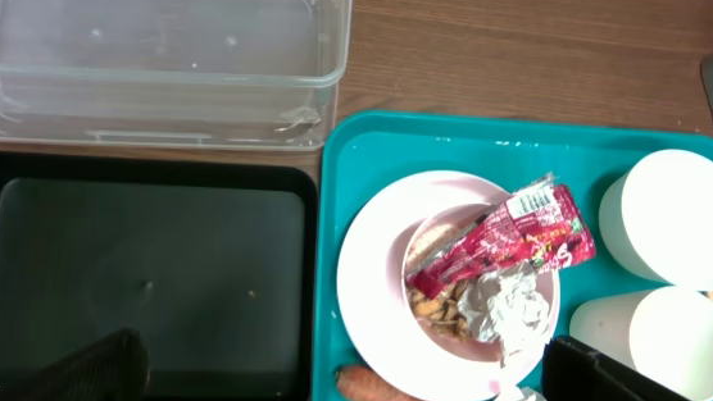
How far would my fingertips travel in a straight line to get to the carrot (cm)? Just the number.
Answer: 24.0
Looking at this frame, how far are the fingertips from the black tray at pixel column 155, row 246 (cm)? Just the number.
Answer: 28.9
